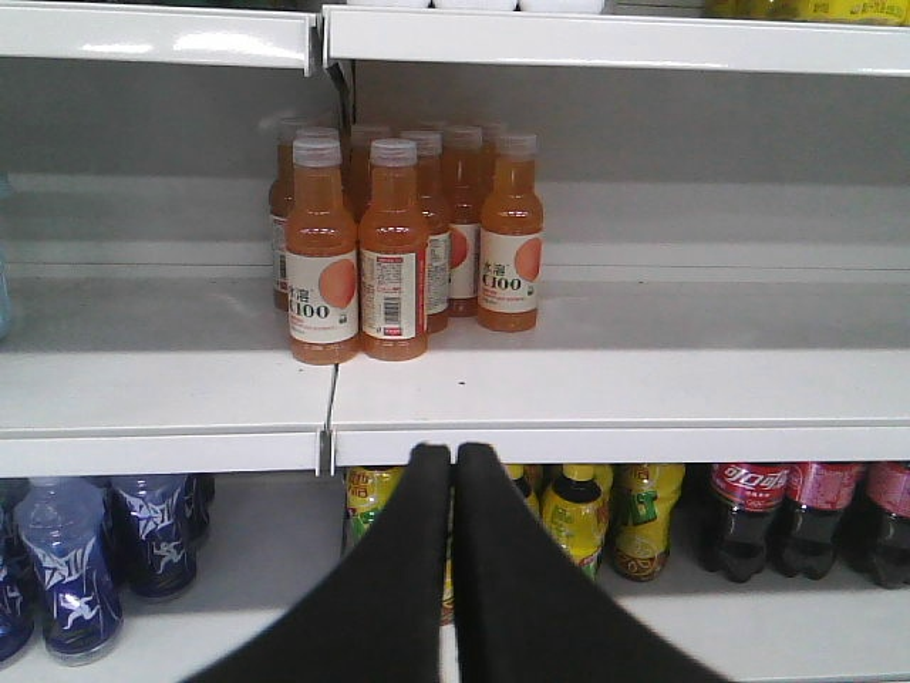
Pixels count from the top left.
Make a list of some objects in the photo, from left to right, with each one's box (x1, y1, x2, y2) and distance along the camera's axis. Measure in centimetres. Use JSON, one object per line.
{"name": "blue plastic bottle", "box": [16, 478, 122, 665], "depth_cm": 63.2}
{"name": "blue plastic bottle", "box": [111, 474, 196, 600], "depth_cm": 74.0}
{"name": "orange juice bottle", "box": [269, 118, 307, 312], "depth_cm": 70.6}
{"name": "orange juice bottle", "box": [286, 137, 360, 364], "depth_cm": 59.7}
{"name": "orange juice bottle", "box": [347, 124, 391, 221], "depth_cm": 65.4}
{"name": "orange juice bottle", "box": [358, 139, 429, 360], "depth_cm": 60.9}
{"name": "orange juice bottle", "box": [401, 131, 451, 333], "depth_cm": 65.5}
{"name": "orange juice bottle", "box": [442, 127, 482, 317], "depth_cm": 70.8}
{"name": "orange juice bottle", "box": [478, 132, 543, 332], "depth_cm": 68.3}
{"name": "orange juice bottle", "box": [478, 121, 506, 199], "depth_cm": 72.0}
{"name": "yellow drink bottle", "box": [542, 464, 606, 579], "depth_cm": 67.0}
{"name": "yellow drink bottle", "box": [613, 464, 685, 582], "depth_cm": 75.8}
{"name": "dark cola bottle", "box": [700, 462, 789, 582], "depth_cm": 77.0}
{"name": "dark cola bottle", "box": [771, 462, 863, 581], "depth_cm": 76.9}
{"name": "dark cola bottle", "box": [864, 461, 910, 588], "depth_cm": 77.2}

